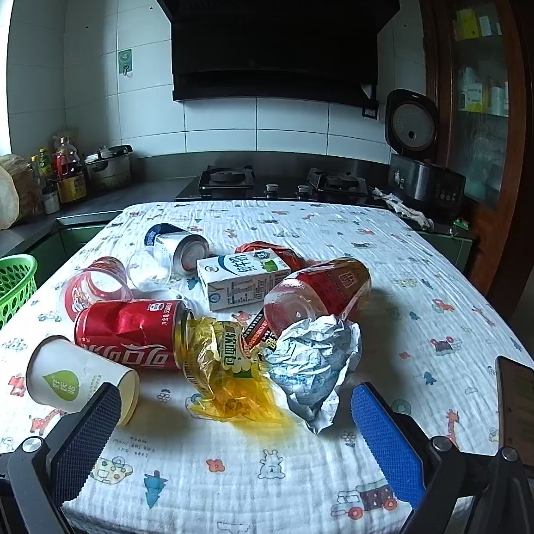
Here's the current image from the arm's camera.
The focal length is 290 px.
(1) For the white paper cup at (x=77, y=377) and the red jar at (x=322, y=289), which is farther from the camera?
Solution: The red jar, I'd say.
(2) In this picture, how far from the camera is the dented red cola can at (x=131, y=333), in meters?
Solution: About 0.238 m.
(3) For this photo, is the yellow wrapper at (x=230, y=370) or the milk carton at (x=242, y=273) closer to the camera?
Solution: Looks like the yellow wrapper.
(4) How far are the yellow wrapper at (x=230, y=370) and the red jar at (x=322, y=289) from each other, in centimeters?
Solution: It's about 10.4 cm.
